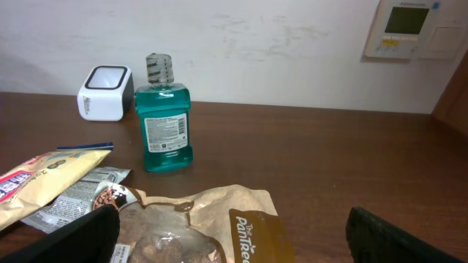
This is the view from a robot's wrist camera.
Question: Do you agree or disagree: the gripper isn't to the right of the barcode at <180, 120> in the wrist camera image.
Answer: Disagree.

Question: As the camera sees it, are both 'the gripper isn't left of the barcode' and 'the barcode isn't right of the gripper' true?
Answer: Yes.

Question: Which side of the snack packet at <33, 183> needs a block so the blue bottle at <163, 103> can't slide sideways into it, left or right, from the camera's view?
Answer: Right.

Question: After a 90-degree clockwise rotation of the image, is the blue bottle at <163, 103> positioned above or below the snack packet at <33, 183>?
Answer: Below.

